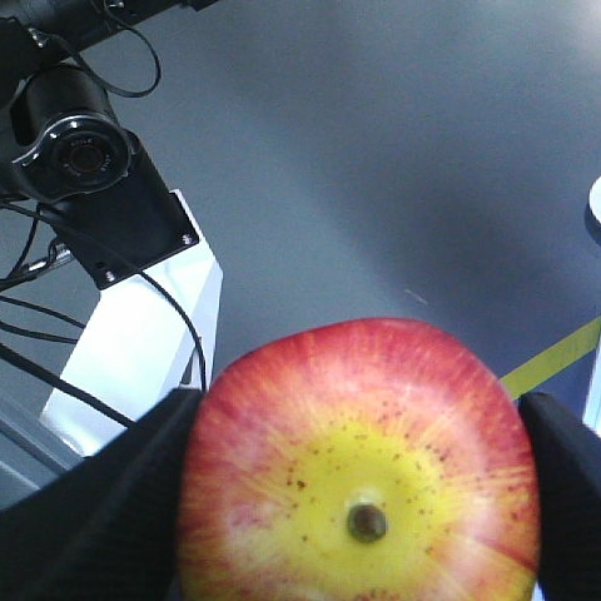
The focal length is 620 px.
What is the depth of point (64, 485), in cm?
8.5
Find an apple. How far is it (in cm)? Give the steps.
Location: (361, 468)
Endpoints: (185, 459), (532, 459)
Size in pixels = 532 - 185 = 347 px
Physical size ~ 5.5 cm
Distance = focal length * physical size / size in pixels = 620 * 5.5 / 347 = 9.8 cm
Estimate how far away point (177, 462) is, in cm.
9.8
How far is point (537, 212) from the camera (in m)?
1.569
